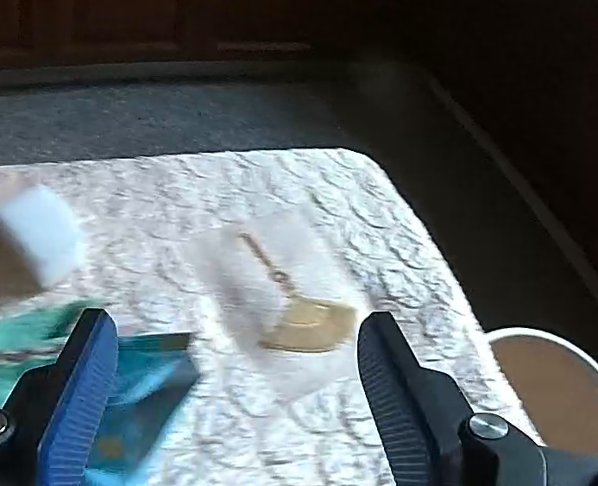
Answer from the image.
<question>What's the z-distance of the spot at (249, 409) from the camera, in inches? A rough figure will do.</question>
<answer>11 inches.</answer>
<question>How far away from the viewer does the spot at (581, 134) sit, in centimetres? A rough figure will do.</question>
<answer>123 centimetres.</answer>
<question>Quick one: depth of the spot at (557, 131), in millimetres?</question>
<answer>1306 millimetres.</answer>
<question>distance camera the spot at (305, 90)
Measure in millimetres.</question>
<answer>1555 millimetres.</answer>
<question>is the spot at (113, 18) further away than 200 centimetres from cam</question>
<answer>No.</answer>
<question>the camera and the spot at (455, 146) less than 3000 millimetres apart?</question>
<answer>Yes.</answer>
